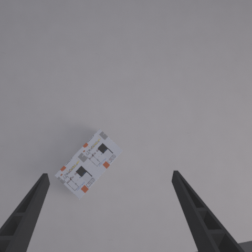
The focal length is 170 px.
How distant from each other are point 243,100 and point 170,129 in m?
0.268

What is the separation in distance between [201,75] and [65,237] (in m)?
0.582

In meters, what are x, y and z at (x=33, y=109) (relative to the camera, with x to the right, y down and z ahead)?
(-0.236, -0.042, 0.430)

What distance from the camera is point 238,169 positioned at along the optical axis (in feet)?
1.733

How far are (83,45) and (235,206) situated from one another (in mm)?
624

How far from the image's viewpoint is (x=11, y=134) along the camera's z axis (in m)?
0.409

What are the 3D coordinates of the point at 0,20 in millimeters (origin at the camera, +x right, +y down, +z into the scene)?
(-340, -287, 451)

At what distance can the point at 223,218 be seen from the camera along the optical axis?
49.2 centimetres

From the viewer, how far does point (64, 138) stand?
1.427ft

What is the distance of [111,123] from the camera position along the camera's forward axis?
469 millimetres

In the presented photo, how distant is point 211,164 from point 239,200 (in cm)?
12.5

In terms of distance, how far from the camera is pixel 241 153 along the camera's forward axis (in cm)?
54.1

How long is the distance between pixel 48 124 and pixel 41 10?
333 mm

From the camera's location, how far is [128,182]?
0.452 metres

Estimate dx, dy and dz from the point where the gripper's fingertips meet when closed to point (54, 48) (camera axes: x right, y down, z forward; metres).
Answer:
(-0.187, -0.248, 0.356)

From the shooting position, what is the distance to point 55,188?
0.410m

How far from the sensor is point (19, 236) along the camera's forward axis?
0.073 metres

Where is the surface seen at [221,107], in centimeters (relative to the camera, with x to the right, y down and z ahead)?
(29.1, -5.5, 55.4)

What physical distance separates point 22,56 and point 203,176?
59.0 centimetres
